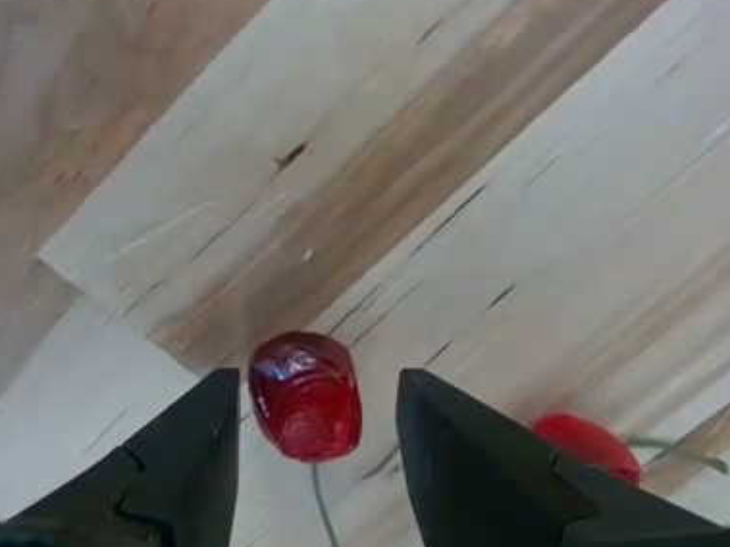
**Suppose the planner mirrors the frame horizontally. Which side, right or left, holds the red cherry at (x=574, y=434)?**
left

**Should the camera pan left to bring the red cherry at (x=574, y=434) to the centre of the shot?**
no

